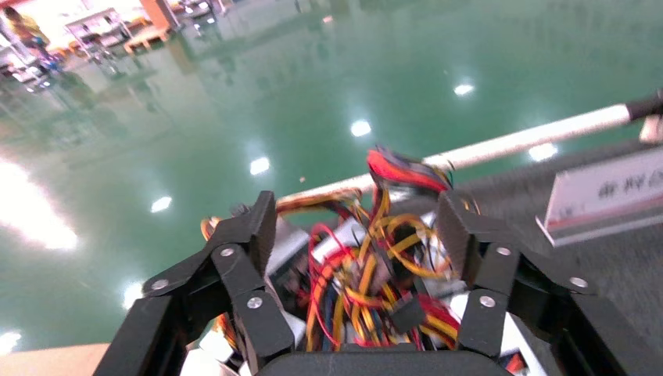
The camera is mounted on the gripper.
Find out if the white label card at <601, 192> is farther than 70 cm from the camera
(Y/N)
N
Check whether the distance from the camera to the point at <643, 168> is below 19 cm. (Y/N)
N
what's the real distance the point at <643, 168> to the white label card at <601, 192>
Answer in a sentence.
From the point at <643, 168> to the white label card at <601, 192> it is 5.2 cm.
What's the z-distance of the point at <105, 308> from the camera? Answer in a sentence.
In camera coordinates, the point at <105, 308> has a depth of 170.1 cm.
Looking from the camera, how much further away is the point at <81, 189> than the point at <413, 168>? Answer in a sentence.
How much farther the point at <81, 189> is than the point at <413, 168> from the camera: 234.4 cm.
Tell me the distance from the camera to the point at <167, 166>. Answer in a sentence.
The distance between the lens and the point at <167, 166> is 255.3 cm.
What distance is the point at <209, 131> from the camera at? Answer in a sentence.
Seen from the camera, the point at <209, 131> lies at a depth of 278.8 cm.
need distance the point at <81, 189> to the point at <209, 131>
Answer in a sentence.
The direct distance between the point at <81, 189> and the point at <209, 131> works out to 106.7 cm.
